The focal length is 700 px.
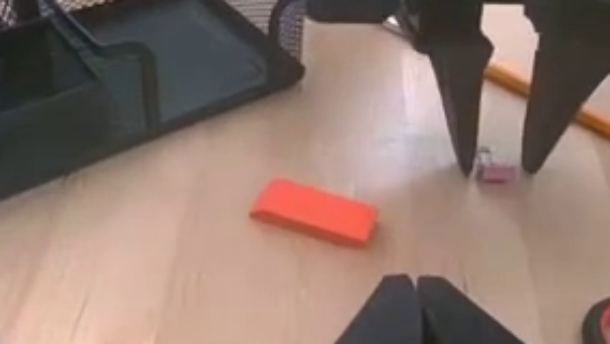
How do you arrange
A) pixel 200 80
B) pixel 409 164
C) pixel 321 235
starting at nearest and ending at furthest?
1. pixel 321 235
2. pixel 409 164
3. pixel 200 80

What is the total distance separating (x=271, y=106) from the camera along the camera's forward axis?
1.123 feet

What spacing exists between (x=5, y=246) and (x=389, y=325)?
219 millimetres

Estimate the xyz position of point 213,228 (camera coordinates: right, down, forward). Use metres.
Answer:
(-0.036, 0.023, 0.281)

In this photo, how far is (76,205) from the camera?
28.5 cm

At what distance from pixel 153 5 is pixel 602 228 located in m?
0.262

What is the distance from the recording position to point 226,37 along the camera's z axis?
0.376 metres

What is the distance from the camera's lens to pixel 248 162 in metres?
0.312

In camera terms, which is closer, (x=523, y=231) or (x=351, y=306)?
(x=351, y=306)

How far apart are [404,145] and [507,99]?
0.239 feet

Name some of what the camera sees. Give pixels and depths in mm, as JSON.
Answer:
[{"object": "clip", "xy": [488, 166], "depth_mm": 316}]

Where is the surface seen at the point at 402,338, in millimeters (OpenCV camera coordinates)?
(12, 20, 82)

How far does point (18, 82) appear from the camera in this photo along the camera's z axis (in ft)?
1.018

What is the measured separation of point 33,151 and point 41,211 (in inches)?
0.94

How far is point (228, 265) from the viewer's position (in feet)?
0.877

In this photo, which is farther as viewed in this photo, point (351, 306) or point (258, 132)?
point (258, 132)

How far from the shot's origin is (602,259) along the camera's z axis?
283 mm

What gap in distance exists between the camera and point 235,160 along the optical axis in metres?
0.311
